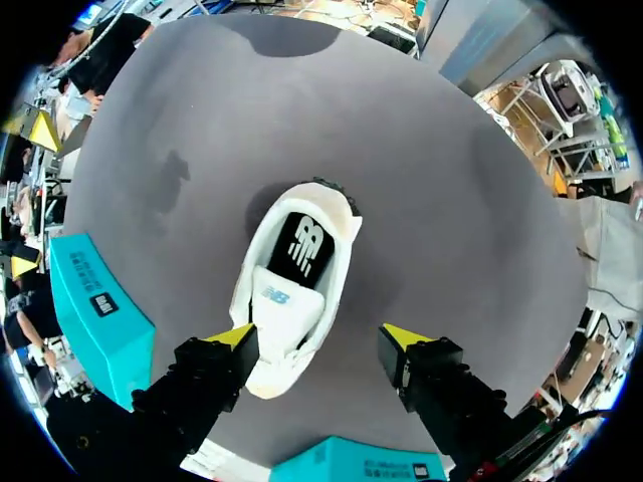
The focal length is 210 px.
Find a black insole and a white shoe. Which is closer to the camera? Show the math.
Black insole: at (304, 248), depth ~ 21.9 cm
White shoe: at (288, 288), depth ~ 17.3 cm
Depths: 17.3 < 21.9
Answer: white shoe
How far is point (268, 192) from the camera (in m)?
0.257
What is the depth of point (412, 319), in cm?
26.0
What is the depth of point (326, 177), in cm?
24.9
